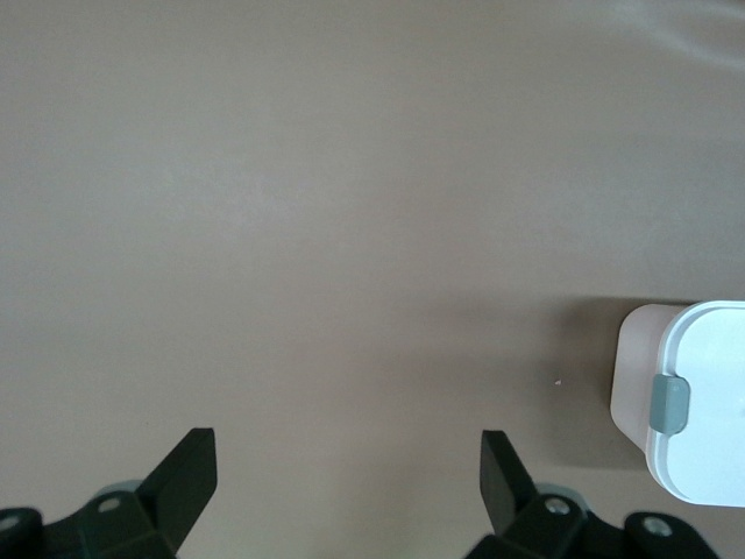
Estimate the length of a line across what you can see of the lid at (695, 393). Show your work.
Physical span: about 22.9 cm
Edges: (695, 305), (695, 502)
Apparent span = 502 - 305 = 197 px
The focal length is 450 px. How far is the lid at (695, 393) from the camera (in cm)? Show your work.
Distance = focal length * physical span / apparent span = 450 * 22.9 / 197 = 52.3 cm
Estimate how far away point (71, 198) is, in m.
0.615
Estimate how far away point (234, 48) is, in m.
0.600
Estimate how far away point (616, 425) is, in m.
0.669
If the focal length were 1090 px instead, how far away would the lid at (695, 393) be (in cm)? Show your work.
Distance = focal length * physical span / apparent span = 1090 * 22.9 / 197 = 126.7 cm
